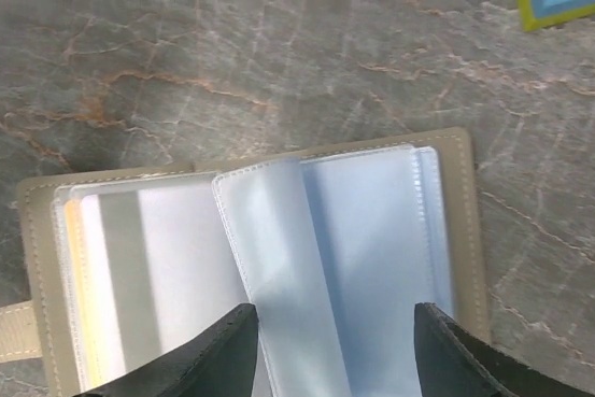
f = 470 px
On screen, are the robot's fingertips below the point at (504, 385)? No.
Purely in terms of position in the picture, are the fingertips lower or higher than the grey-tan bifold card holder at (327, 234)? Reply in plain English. The fingertips are lower in the picture.
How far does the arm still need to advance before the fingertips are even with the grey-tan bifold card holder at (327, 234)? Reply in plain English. Projected onto the approach axis, the distance from the fingertips to the grey-tan bifold card holder at (327, 234) comes to 3 centimeters.
